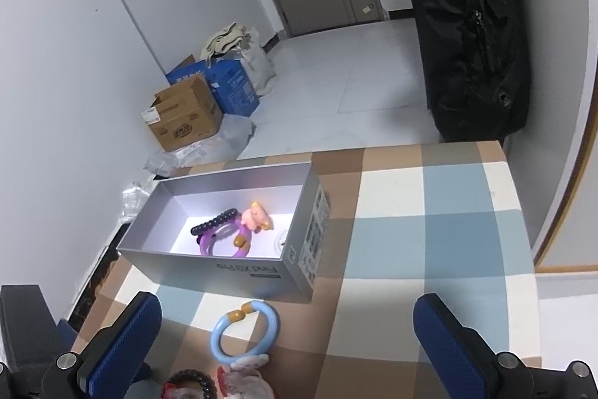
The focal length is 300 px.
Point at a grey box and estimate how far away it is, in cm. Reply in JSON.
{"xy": [279, 265], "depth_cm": 18.8}
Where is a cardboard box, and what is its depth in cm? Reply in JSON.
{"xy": [183, 115], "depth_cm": 108.4}
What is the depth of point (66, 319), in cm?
81.5
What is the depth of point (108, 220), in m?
1.02
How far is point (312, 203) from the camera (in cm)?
23.6
